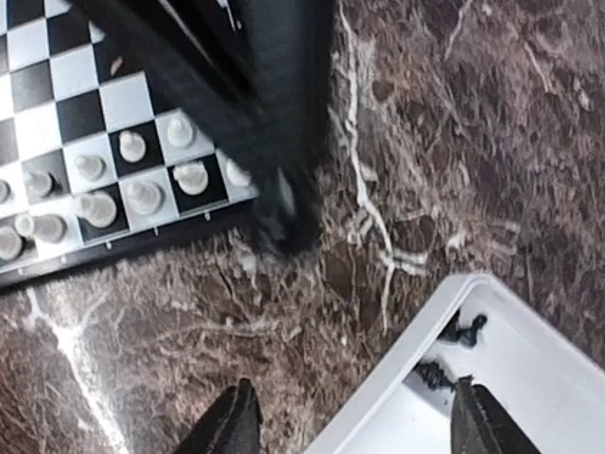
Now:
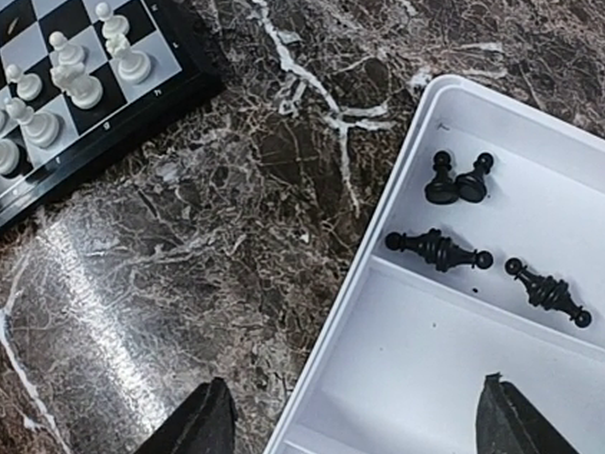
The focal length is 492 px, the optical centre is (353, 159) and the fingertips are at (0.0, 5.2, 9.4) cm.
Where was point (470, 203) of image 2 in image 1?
[462, 347]
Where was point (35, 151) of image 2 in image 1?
[133, 213]
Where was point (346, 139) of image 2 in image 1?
[391, 276]
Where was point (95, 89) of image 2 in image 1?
[202, 181]
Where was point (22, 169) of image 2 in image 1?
[117, 225]
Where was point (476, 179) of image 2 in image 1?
[472, 335]
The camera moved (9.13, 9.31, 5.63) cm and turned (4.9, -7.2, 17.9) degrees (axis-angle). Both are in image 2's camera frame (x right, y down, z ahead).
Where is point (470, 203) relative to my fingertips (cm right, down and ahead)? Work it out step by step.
Match in image 1: (462, 347)
Lens distortion: too large to triangulate
Depth by eye ≈ 22.4 cm
Right of the camera ≈ 5.5 cm
Down from the camera ≈ 2.0 cm
From the fingertips = (right, down, depth) − fingertips = (5.5, 2.0, 22.4) − (0.0, 5.2, 9.4) = (5.5, -3.2, 13.0) cm
Would closing now pinch that exact spot? no
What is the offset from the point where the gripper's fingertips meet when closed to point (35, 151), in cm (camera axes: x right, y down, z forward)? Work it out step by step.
Match in image 1: (133, 213)
Lens distortion: too large to triangulate
Depth by eye ≈ 22.2 cm
Right of the camera ≈ -16.8 cm
Down from the camera ≈ -0.5 cm
From the fingertips = (right, down, depth) − fingertips = (-16.8, -0.5, 22.2) − (0.0, 5.2, 9.4) = (-16.8, -5.7, 12.8) cm
Would closing now pinch that exact spot? no
